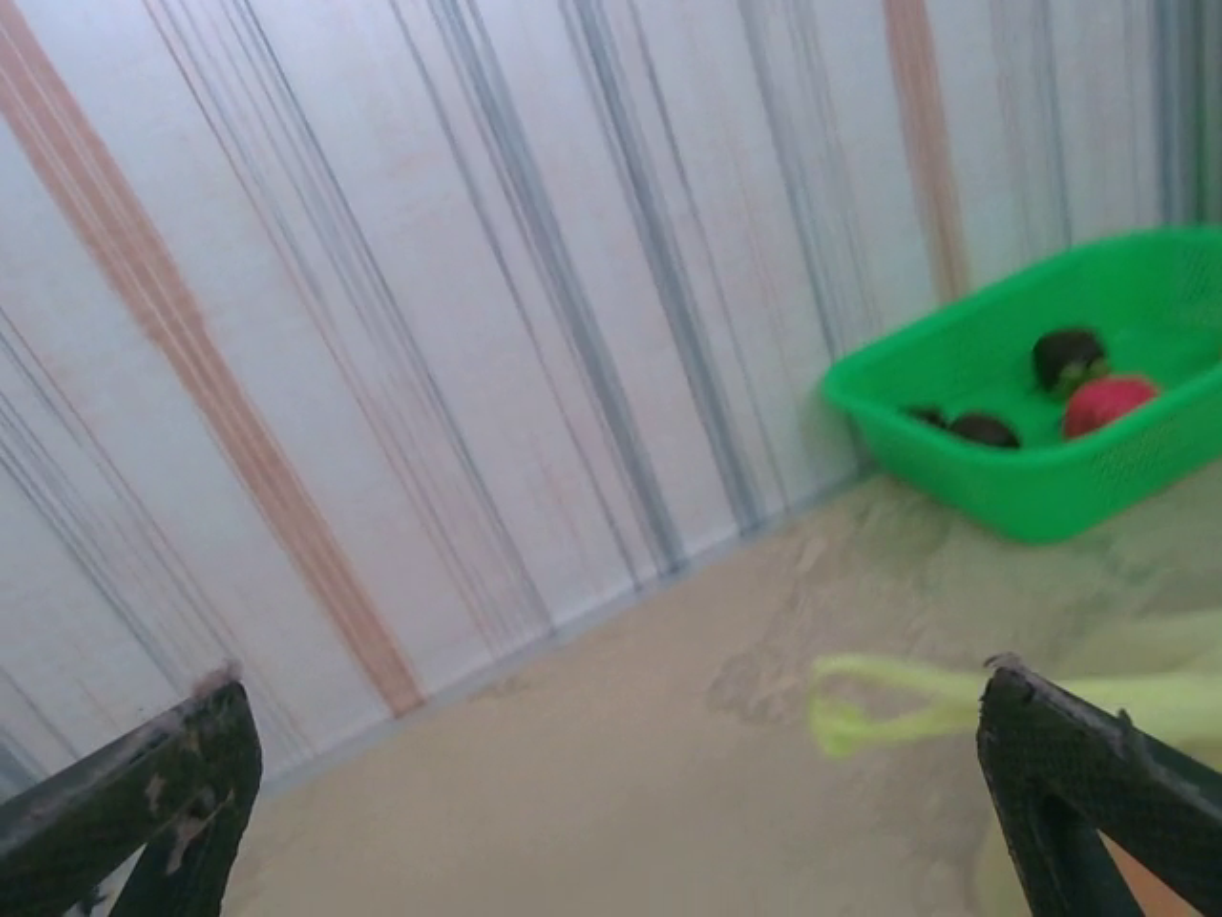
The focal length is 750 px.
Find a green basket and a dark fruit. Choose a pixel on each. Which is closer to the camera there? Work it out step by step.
Green basket: at (1142, 287), depth ≈ 69.6 cm
Dark fruit: at (982, 428), depth ≈ 57.0 cm
Compare the depths: 57.0 < 69.6
Answer: dark fruit
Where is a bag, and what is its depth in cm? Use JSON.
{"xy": [1173, 648], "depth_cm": 41.2}
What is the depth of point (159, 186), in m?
0.48
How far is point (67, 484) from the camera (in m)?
0.52
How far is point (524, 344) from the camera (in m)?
0.59
